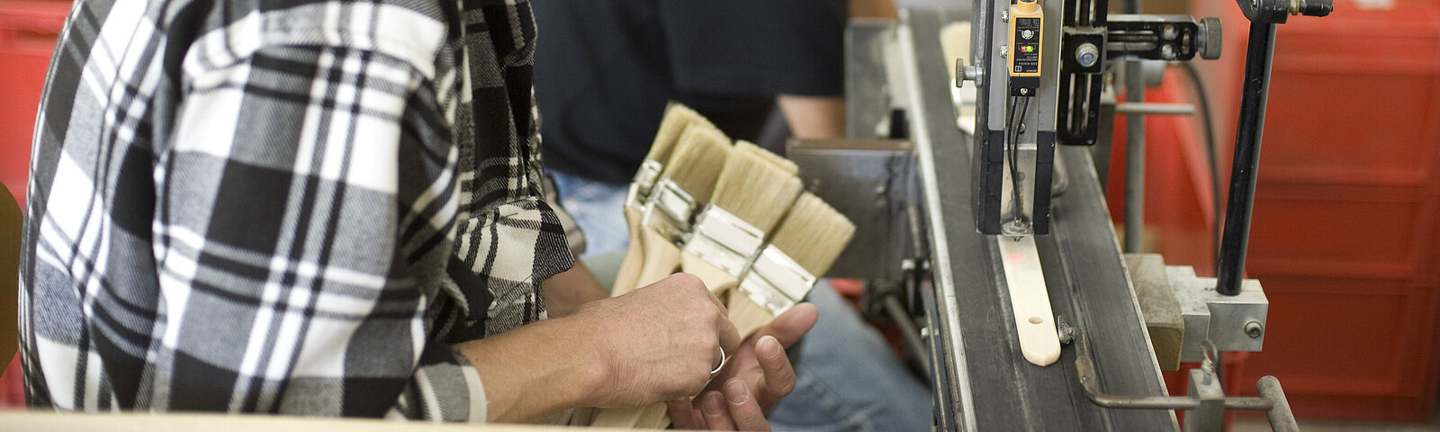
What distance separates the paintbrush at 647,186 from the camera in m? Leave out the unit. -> 1.08
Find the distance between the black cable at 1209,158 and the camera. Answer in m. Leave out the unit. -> 1.55
